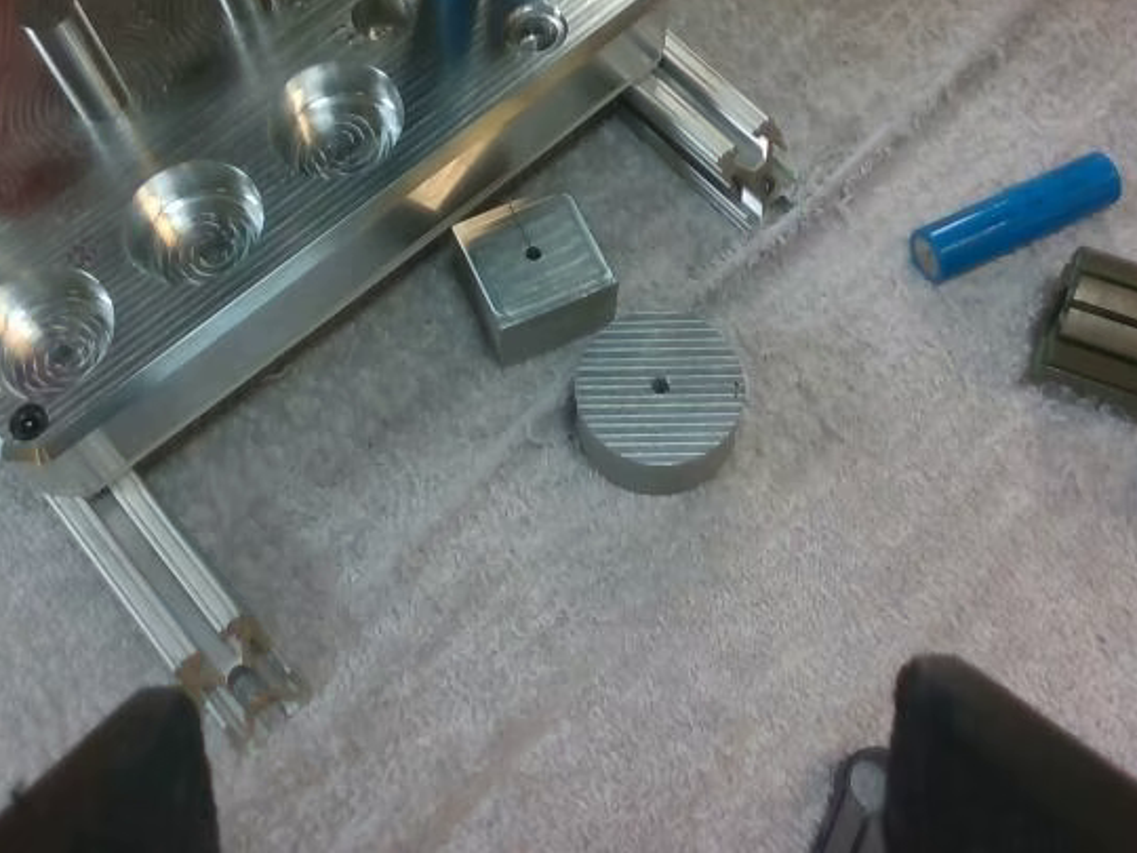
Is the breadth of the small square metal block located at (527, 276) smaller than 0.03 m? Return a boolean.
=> False
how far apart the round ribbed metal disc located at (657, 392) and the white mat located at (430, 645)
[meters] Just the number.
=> 0.10
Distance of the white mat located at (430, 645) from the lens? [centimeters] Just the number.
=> 38
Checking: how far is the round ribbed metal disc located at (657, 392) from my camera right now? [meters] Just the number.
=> 0.37
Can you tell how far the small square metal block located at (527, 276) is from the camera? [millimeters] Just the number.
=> 390
